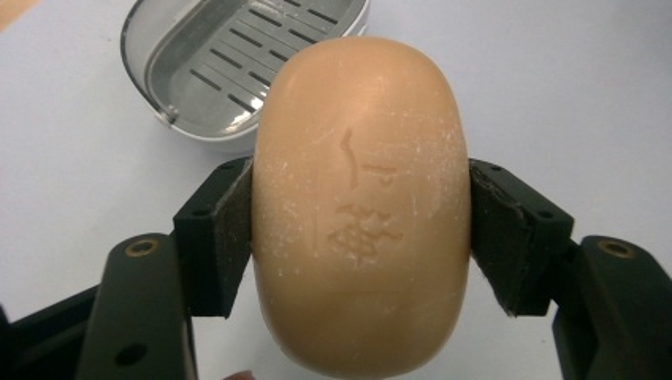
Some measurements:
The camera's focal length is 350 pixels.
What distance is the slotted dish at pixel 236,64 from the camera at? [centimeters] A rough figure will do. Digits only.
18

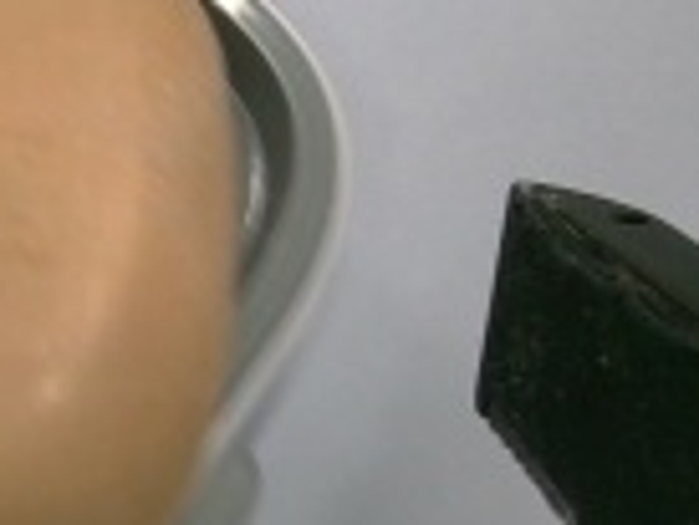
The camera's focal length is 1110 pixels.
What distance is the dish at pixel 267,150 from the camera at? [centimeters] A rough figure will do. Digits only.
21

